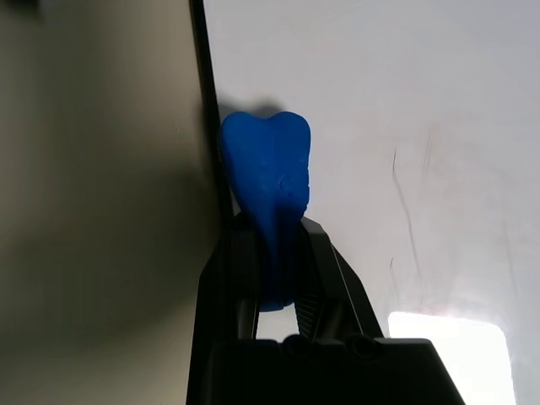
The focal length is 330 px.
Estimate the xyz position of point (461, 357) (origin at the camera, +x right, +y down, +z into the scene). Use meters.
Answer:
(0.090, 0.071, 0.151)

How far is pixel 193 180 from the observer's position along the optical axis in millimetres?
148

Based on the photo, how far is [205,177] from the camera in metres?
0.149

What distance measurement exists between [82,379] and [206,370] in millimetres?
101

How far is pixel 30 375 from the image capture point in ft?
0.430

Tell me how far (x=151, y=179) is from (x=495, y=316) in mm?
167

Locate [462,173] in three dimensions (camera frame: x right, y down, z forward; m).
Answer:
(0.090, -0.013, 0.150)

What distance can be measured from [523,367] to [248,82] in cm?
18.1

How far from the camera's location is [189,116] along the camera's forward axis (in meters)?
0.148

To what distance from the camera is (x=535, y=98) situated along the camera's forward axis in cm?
15.1

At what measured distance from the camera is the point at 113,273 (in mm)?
139

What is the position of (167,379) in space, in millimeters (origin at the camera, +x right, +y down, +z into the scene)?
(-43, 78, 146)

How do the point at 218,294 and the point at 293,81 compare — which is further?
the point at 293,81

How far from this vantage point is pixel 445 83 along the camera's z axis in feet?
0.488

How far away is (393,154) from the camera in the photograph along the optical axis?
0.150 m

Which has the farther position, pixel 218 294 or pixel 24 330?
pixel 24 330

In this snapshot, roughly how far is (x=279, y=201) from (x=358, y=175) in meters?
0.049

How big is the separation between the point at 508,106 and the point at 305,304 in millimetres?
133

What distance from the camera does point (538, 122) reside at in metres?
0.151

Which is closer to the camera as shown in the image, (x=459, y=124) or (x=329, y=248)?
(x=329, y=248)

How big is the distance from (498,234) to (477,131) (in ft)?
0.158
